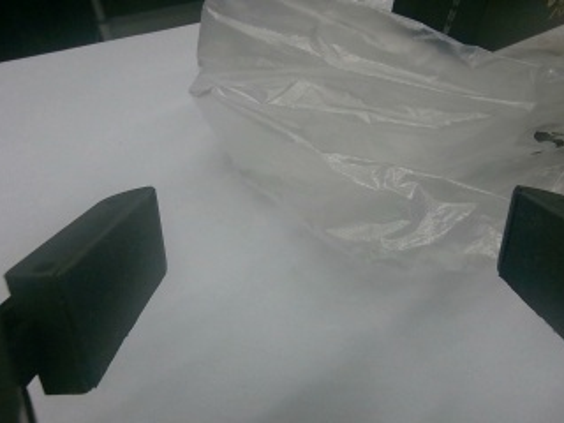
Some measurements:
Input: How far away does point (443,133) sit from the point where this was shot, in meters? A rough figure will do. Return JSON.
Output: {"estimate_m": 0.16}
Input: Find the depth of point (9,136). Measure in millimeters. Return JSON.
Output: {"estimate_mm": 270}
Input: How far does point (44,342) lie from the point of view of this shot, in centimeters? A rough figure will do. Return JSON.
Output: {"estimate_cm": 6}
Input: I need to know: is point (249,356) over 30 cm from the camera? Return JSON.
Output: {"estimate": false}
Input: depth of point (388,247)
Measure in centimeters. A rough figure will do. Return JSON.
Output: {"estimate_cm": 14}
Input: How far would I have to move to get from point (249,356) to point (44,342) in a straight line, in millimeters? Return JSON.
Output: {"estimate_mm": 88}
